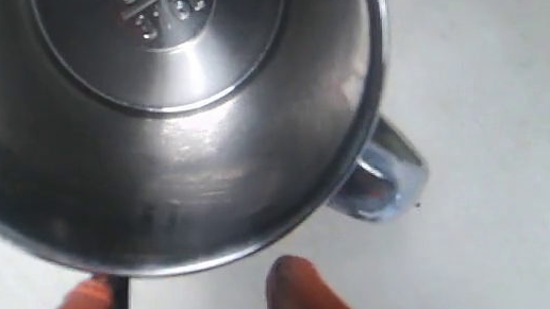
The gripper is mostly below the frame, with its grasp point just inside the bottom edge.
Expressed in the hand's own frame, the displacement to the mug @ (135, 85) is 0.9 inches to the left, 1.4 inches up and 2.4 inches forward.
